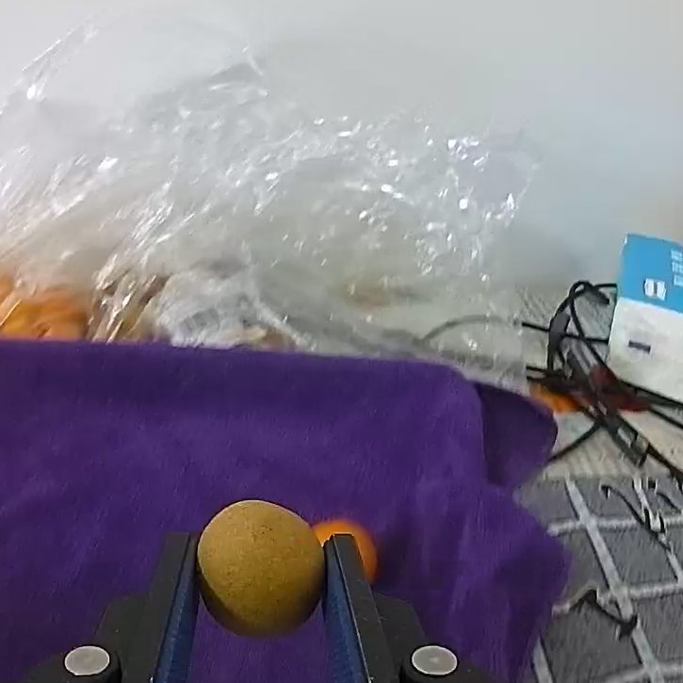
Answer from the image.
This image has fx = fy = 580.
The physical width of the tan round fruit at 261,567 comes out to 23 mm.
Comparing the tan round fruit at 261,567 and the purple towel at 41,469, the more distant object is the purple towel.
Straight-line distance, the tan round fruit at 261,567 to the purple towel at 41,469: 205 mm.
